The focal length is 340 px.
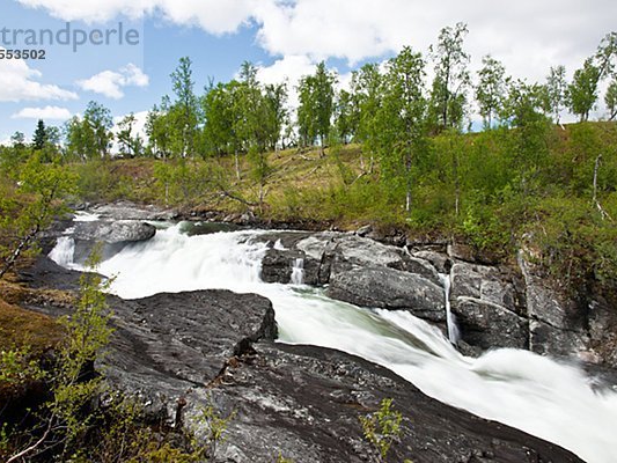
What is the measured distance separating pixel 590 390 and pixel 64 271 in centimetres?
2313

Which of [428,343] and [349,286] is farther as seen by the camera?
[349,286]

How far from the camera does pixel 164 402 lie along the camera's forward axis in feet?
19.8

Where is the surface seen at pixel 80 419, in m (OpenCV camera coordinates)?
(-3.36, 2.77, 5.12)

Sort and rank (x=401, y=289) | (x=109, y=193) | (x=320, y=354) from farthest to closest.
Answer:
(x=109, y=193) → (x=401, y=289) → (x=320, y=354)

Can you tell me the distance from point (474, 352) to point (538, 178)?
13.1m

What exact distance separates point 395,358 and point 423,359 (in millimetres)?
1100

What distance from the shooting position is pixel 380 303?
1509cm

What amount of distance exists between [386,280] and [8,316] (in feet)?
42.2

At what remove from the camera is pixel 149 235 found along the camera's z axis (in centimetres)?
2298

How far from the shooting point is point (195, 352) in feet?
27.7

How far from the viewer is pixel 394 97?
73.9 feet

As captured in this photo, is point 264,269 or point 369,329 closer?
point 369,329

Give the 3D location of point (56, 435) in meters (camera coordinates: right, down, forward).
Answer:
(-3.19, 2.59, 4.41)

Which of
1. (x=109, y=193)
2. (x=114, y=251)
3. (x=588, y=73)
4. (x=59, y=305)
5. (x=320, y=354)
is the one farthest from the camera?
(x=109, y=193)

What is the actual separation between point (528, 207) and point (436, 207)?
5.67m

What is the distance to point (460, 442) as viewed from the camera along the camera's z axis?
617cm

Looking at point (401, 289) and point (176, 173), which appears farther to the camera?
point (176, 173)

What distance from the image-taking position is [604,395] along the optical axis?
1049cm

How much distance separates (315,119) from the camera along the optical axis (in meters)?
50.7

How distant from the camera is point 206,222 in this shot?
106ft

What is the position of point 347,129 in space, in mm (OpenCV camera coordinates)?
(5793, -14993, 50006)

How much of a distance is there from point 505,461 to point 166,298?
10449 millimetres
